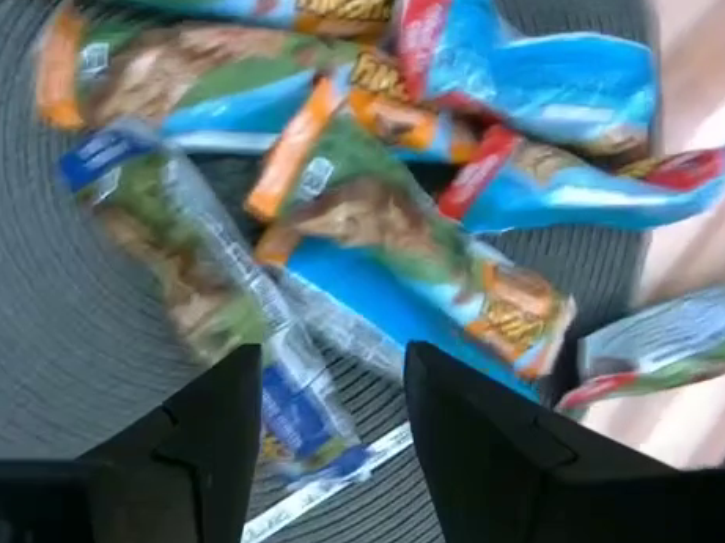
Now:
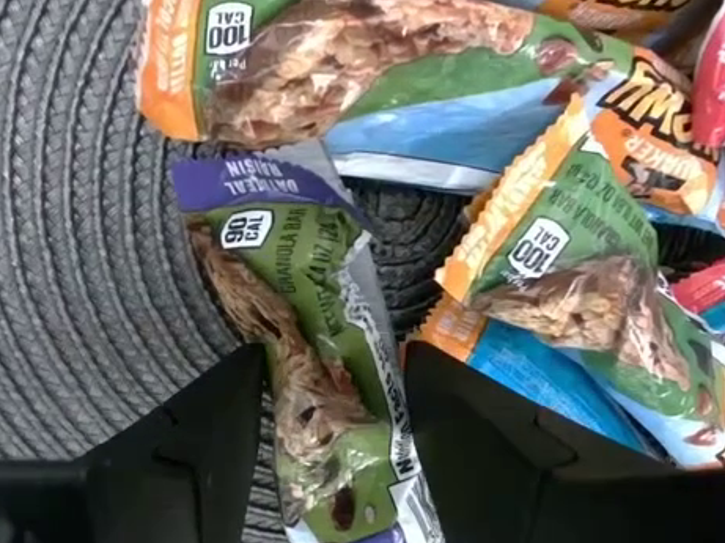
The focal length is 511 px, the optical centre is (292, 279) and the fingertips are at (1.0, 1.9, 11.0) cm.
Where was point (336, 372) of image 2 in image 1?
[202, 265]
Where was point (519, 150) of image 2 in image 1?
[291, 116]
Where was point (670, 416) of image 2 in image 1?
[437, 285]
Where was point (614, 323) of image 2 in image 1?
[375, 220]
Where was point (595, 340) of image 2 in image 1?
[369, 235]
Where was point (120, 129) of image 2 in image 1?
[34, 126]
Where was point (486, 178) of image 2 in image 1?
[279, 134]
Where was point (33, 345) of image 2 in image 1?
out of view
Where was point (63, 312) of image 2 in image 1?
[7, 253]
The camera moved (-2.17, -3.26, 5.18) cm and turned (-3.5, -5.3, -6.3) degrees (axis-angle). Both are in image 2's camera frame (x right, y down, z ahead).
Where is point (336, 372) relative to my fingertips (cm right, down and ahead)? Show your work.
Same point in image 1: (202, 265)
Lens distortion: small
With the camera's turn undone = (202, 265) rotated by (3.5, 5.3, 6.3) degrees = (254, 227)
Parallax in y = 227 - 372 = -145 px
Pixels from centre = 227 - 279 = -52 px
Depth = (focal length * move down - pixels from centre * move ahead) / parallax = (511 * (-3.26) - (-52) * 5.18) / (-145) = (-1665.86 - (-269.36)) / (-145) = -1396.5 / (-145) = 9.6 cm
Right of the camera = (x - centre x) * depth / focal length = (336 - 292) * 9.6 / 511 = 0.8 cm
Down from the camera = (y - centre y) * depth / focal length = (372 - 279) * 9.6 / 511 = 1.7 cm
From the fingertips = (right, down, depth) - fingertips = (0.8, 1.7, 9.6) - (1.0, 1.9, 11.0) = (-0.2, -0.2, -1.4) cm
Would the fingertips close on that exact spot? yes
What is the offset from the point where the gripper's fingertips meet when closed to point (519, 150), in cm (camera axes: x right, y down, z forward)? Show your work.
Same point in image 1: (291, 116)
Lens distortion: small
With the camera's turn undone = (291, 116) rotated by (3.5, 5.3, 6.3) degrees = (359, 83)
Parallax in x = 359 - 519 = -160 px
Pixels from centre = 359 - 292 = 67 px
Depth = (focal length * move right - pixels from centre * move ahead) / parallax = (511 * (-2.17) - 67 * 5.18) / (-160) = (-1108.87 - 347.06) / (-160) = -1455.93 / (-160) = 9.1 cm
Right of the camera = (x - centre x) * depth / focal length = (519 - 292) * 9.1 / 511 = 4.0 cm
Down from the camera = (y - centre y) * depth / focal length = (150 - 279) * 9.1 / 511 = -2.3 cm
From the fingertips = (right, down, depth) - fingertips = (4.0, -2.3, 9.1) - (1.0, 1.9, 11.0) = (3.0, -4.2, -1.9) cm
Would the fingertips close on that exact spot? no
